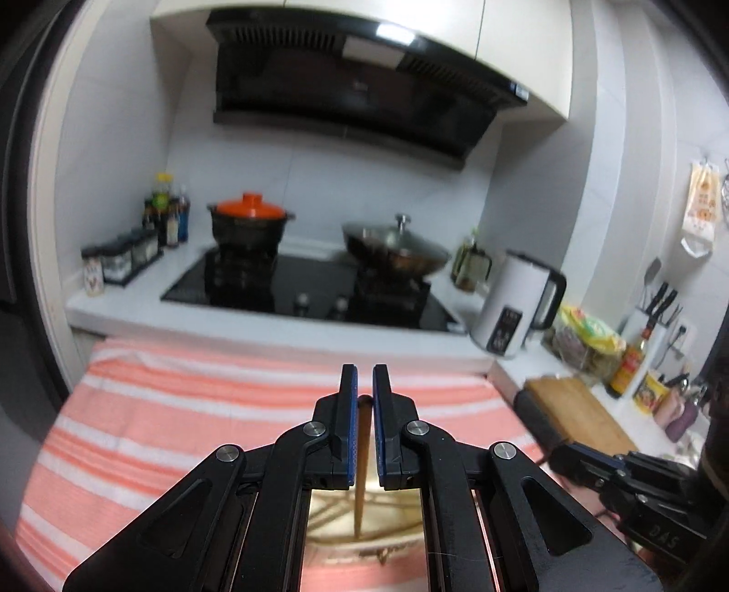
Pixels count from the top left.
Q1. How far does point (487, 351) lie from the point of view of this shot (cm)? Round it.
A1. 62 cm

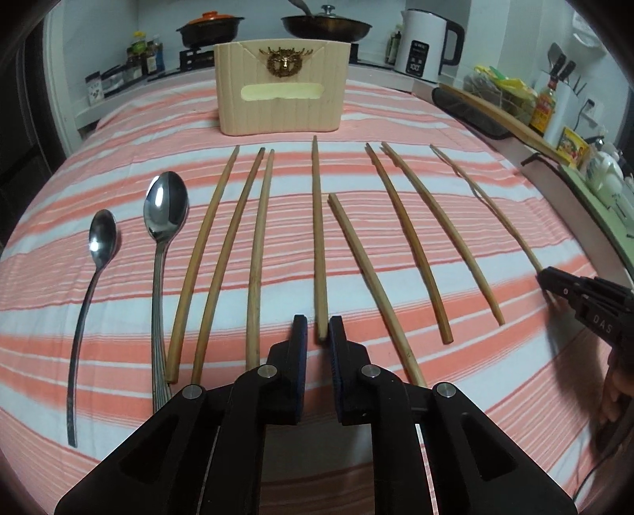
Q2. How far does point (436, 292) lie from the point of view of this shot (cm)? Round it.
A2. 14 cm

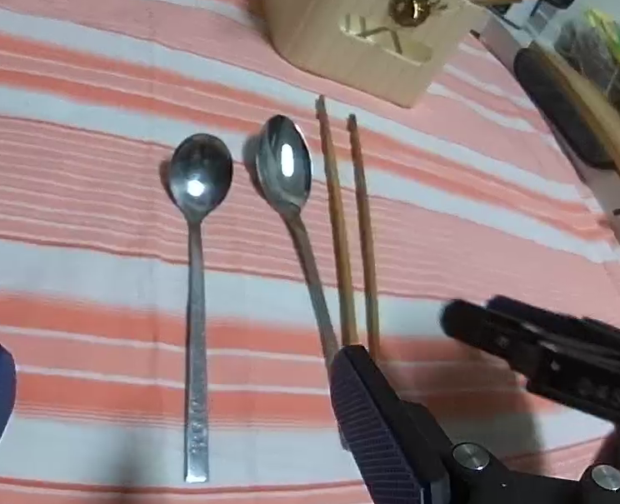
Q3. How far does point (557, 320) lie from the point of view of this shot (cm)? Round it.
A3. 27 cm

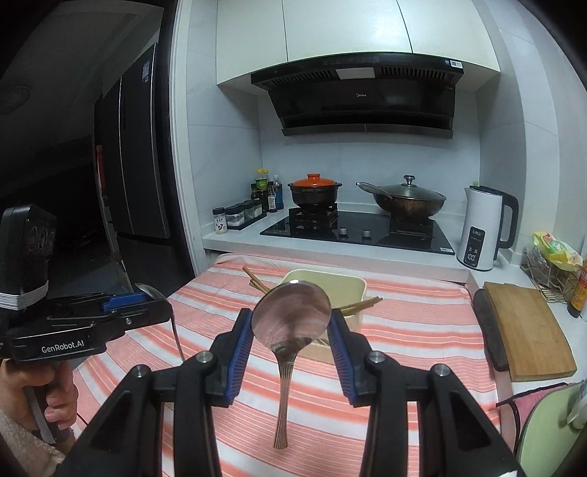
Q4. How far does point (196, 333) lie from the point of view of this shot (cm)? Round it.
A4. 47 cm

